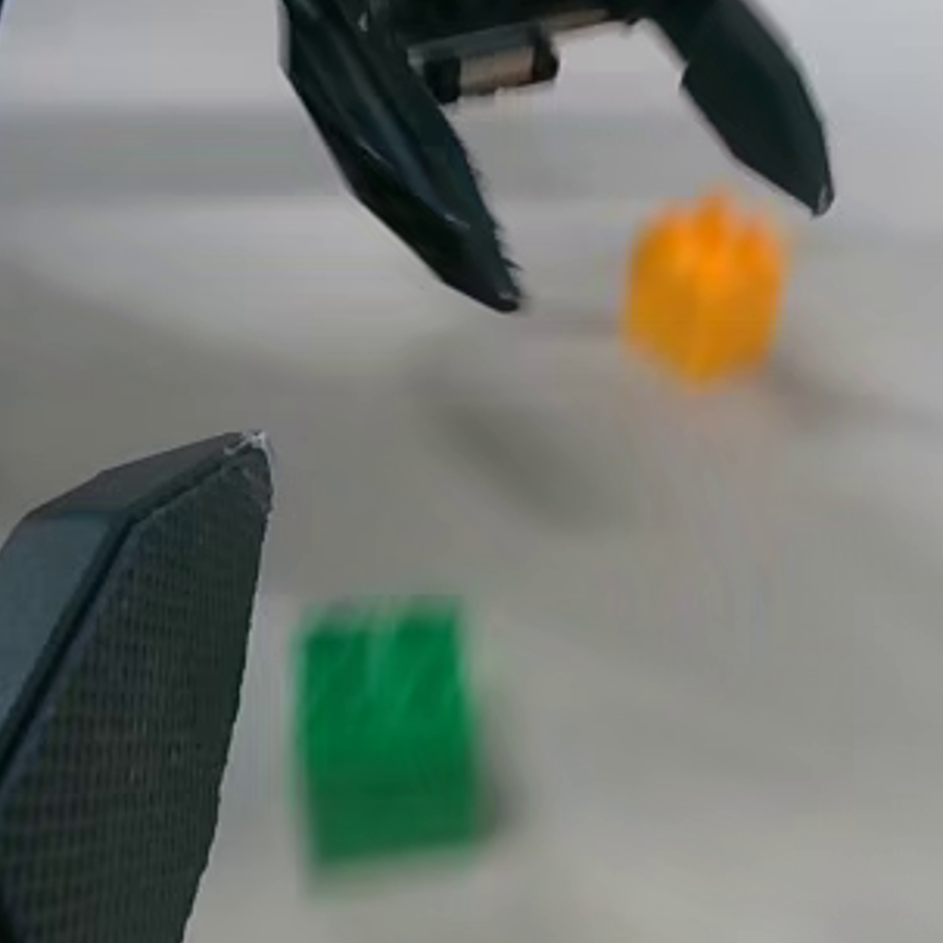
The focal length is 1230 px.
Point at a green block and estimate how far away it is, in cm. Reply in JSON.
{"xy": [390, 767], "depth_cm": 19.8}
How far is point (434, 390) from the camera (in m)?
0.319
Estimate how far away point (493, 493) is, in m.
0.290
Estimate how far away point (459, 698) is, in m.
0.204
